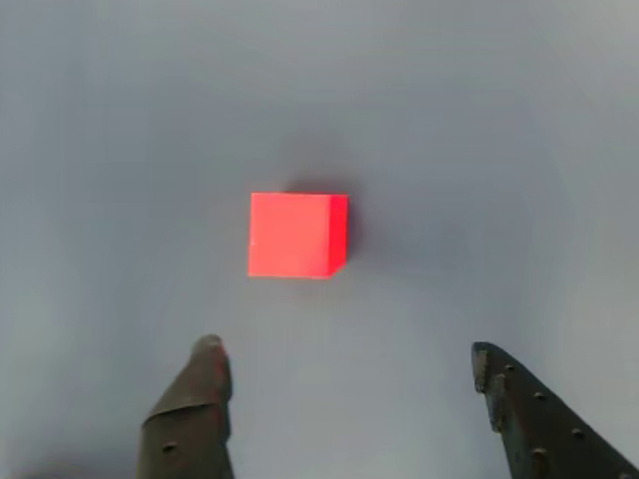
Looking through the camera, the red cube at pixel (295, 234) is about fifteen centimetres away.
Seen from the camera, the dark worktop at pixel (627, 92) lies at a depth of fourteen centimetres.
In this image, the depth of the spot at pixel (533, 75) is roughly fourteen centimetres.
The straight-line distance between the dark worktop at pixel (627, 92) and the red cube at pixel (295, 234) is fourteen centimetres.
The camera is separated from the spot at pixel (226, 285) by nineteen centimetres.
